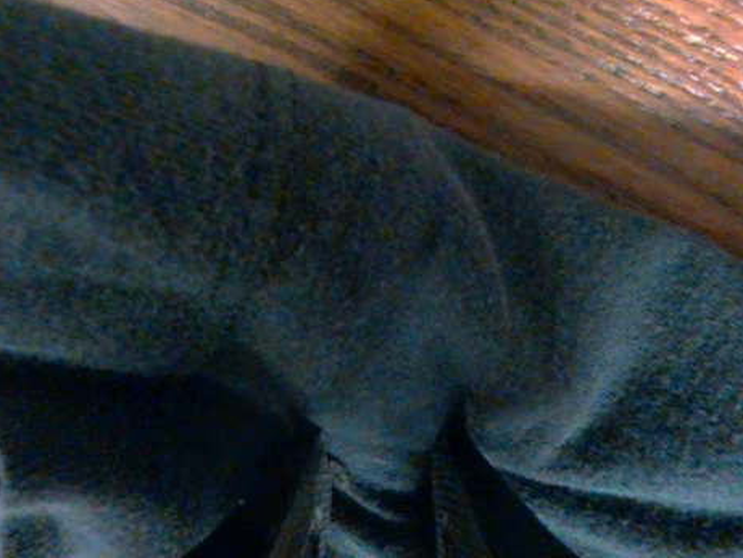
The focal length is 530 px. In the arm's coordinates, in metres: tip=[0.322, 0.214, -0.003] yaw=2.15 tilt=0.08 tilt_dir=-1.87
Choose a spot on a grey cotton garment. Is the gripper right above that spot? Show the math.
Grey cotton garment: at (266, 333)
Where the gripper would land: (377, 458)
Error right in the image: about -0.019 m
Error up in the image: about 0.023 m
Image right, in the arm's axes = (cos(yaw), sin(yaw)) = (cos(2.15), sin(2.15)) = (-0.547, 0.837)
Image up, in the arm's axes = (-sin(yaw), cos(yaw)) = (-0.837, -0.547)
Move = error right * image right + error up * image up = -0.019 * (-0.547, 0.837) + 0.023 * (-0.837, -0.547) = (-0.009, -0.028) m
Target = tip + move = (0.322, 0.214) + (-0.009, -0.028) = (0.313, 0.186) m
Length of the move = sqrt((-0.009)^2 + (-0.028)^2) = 0.029 m
Lined up (within 0.02 m)? 0.029 >= 0.02, so no
